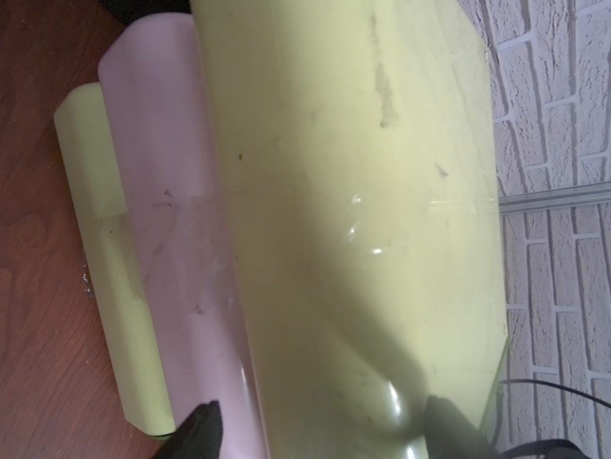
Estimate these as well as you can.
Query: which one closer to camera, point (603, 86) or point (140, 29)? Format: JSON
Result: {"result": "point (140, 29)"}
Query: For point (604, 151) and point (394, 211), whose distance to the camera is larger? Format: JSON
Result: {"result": "point (604, 151)"}
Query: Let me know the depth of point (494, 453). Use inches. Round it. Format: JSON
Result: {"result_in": 3}
